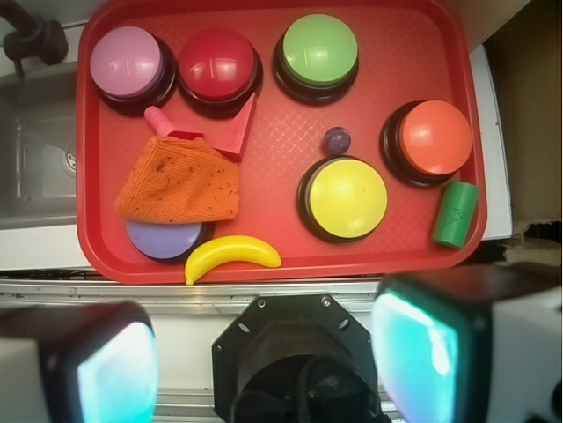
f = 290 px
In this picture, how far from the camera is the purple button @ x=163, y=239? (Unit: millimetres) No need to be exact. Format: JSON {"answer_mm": 260}
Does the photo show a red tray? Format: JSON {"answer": true}
